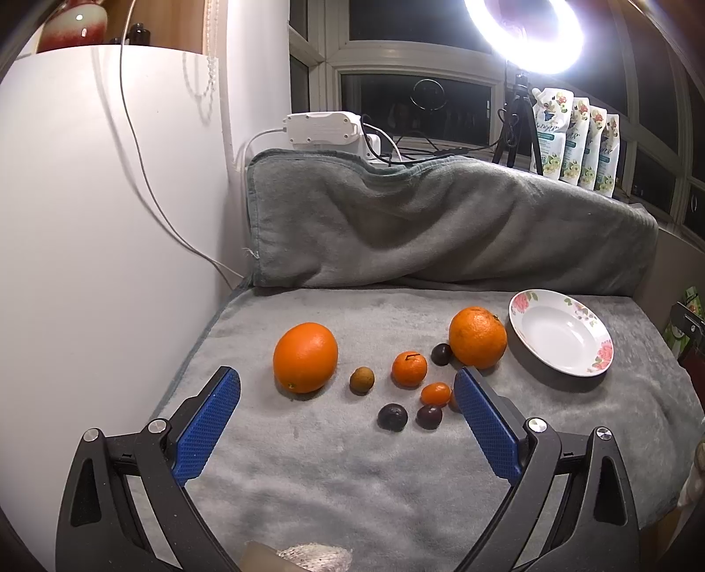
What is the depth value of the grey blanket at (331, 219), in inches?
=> About 15.1 inches from the camera.
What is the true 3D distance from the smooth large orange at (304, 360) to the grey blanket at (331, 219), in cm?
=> Best guess: 22.2 centimetres.
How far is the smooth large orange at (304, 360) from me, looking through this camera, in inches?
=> Roughly 9.5 inches.
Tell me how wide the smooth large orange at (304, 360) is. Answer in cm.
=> I'd put it at 6.3 centimetres.
